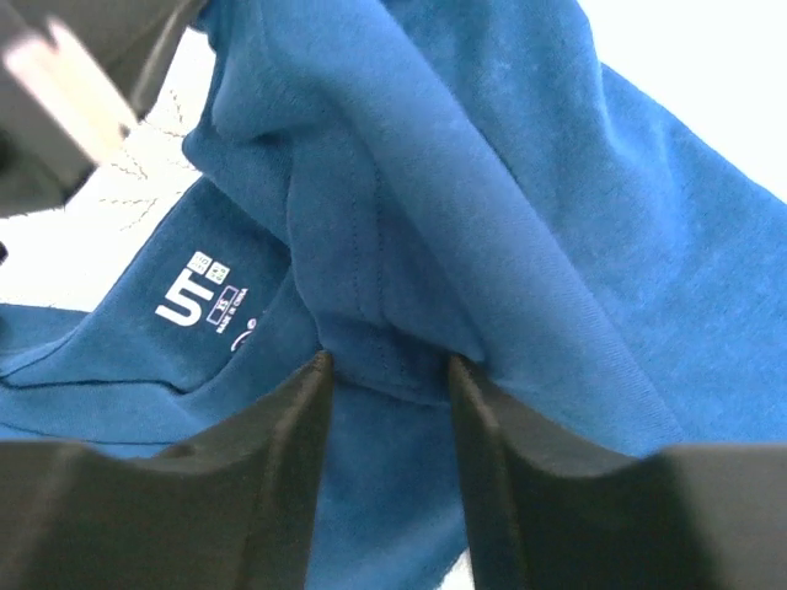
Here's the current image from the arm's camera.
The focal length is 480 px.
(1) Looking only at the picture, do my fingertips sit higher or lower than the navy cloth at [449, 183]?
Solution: lower
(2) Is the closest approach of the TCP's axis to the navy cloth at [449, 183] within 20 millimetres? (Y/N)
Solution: N
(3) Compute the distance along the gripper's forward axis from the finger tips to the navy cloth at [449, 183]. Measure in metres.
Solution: ~0.017 metres
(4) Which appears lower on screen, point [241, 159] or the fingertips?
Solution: the fingertips
